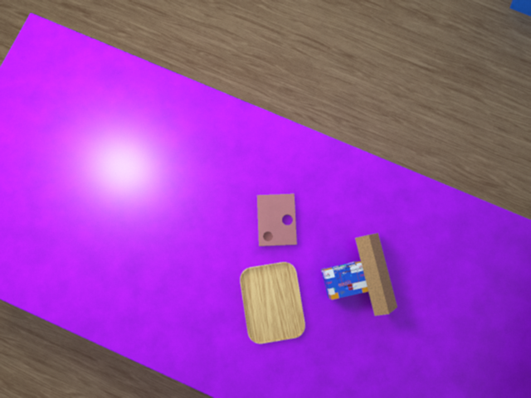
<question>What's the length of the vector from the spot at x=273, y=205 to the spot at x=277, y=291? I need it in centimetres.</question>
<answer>20.8 centimetres</answer>
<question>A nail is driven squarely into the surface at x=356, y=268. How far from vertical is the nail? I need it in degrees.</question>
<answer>1 deg</answer>
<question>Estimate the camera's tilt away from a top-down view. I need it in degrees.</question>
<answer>8 deg</answer>
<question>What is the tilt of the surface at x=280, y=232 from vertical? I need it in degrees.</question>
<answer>90 deg</answer>
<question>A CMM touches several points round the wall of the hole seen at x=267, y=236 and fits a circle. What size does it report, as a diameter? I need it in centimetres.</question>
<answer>2.3 centimetres</answer>
